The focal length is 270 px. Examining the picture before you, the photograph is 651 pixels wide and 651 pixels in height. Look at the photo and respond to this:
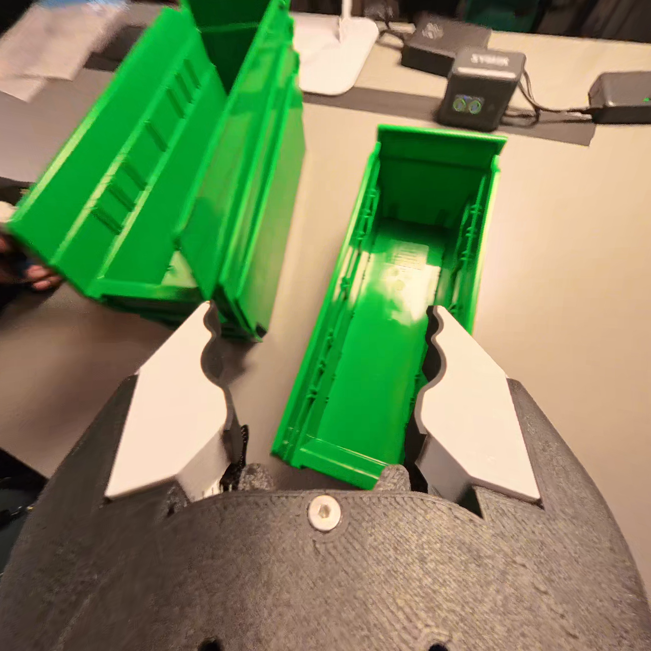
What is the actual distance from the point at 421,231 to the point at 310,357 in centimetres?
21.7

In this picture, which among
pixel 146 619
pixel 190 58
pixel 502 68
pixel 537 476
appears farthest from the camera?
pixel 502 68

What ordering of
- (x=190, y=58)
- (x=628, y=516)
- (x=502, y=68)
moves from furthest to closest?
(x=502, y=68), (x=190, y=58), (x=628, y=516)

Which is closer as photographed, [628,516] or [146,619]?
[146,619]

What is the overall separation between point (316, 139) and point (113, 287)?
0.33 m

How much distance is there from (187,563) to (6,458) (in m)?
0.46

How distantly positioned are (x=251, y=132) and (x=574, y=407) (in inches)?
13.77

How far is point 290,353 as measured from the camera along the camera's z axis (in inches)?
11.48

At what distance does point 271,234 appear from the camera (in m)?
0.27

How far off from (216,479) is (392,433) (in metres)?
0.20

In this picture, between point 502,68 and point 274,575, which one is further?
point 502,68

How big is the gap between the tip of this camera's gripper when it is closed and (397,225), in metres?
0.21

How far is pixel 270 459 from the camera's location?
26.1 cm

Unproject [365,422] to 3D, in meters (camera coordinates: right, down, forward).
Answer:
(0.036, 0.089, 0.250)

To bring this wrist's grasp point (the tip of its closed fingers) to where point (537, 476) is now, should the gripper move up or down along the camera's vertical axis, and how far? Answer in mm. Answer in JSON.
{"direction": "down", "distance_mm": 49}

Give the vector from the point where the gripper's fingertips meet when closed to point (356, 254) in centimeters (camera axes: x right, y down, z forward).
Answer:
(2.9, -4.8, 8.8)

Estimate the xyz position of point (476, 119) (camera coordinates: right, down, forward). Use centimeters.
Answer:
(18.7, -25.6, 33.9)

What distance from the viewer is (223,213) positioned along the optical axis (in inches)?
6.84

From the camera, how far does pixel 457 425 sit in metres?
0.07

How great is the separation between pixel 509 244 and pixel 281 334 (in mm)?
268

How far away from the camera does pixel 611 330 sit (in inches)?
10.18

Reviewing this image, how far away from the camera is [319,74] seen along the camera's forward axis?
1.356 feet

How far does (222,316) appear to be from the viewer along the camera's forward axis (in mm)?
212

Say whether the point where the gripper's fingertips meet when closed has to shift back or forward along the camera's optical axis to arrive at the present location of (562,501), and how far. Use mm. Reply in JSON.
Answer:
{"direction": "back", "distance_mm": 96}

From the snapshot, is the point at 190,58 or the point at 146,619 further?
the point at 190,58

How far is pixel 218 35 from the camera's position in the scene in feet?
0.88

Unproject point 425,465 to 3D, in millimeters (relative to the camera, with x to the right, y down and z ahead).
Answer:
(26, 36, 71)
